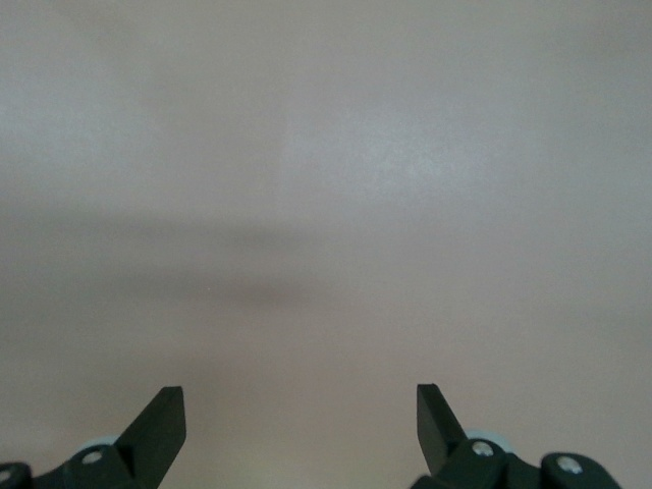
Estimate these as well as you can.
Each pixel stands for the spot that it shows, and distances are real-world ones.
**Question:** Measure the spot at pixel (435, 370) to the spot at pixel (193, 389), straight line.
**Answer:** 0.406 metres

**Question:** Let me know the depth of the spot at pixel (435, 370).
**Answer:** 0.650 metres

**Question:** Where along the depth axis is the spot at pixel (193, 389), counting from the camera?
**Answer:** 0.658 metres

